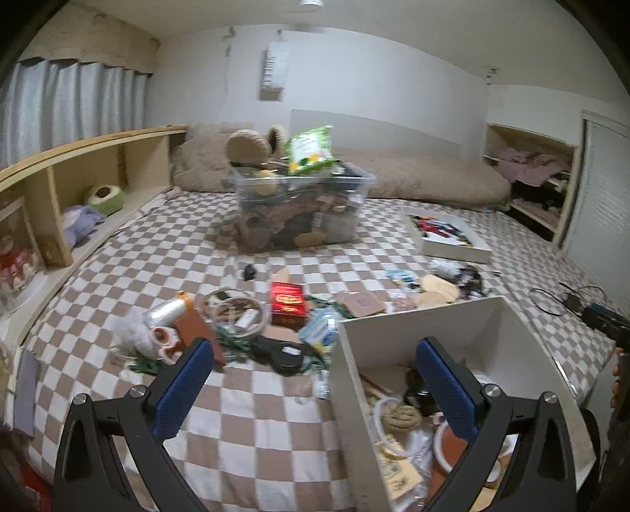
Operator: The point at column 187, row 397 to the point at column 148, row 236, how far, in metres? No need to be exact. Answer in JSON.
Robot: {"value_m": 0.67}
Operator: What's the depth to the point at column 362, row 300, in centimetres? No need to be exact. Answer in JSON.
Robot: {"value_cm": 44}
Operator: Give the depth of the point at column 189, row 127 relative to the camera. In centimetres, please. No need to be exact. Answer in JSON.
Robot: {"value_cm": 100}
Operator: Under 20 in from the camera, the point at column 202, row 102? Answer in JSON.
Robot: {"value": false}
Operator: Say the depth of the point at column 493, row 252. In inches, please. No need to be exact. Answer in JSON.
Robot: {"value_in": 29}
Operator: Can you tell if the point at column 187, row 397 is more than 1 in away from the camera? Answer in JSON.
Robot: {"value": true}
